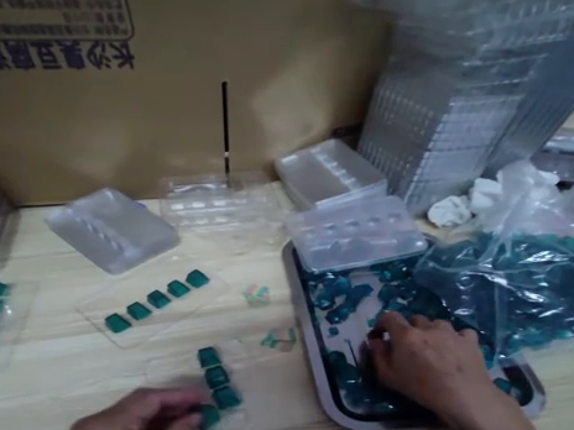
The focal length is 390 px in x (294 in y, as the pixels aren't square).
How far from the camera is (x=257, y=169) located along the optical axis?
60.9cm

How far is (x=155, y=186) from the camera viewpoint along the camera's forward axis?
1.851 ft

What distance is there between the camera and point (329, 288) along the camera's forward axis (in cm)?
45.2

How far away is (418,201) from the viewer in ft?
1.832

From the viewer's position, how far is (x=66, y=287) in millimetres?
433

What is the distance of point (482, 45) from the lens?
1.405 ft

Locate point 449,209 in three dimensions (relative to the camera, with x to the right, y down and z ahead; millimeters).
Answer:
(216, -6, 564)

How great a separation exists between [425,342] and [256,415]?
0.172m

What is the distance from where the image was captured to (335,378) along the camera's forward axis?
343 millimetres

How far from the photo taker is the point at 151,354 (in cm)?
36.1

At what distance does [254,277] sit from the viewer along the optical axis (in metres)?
0.473

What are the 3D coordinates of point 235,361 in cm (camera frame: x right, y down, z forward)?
(-5.0, 19.1, 35.8)

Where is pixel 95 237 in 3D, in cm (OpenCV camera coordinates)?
(-24.2, 3.7, 48.6)

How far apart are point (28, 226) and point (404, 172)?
0.506 m

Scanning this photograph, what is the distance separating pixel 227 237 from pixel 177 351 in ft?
0.699

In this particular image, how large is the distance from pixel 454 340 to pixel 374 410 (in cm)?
11.3
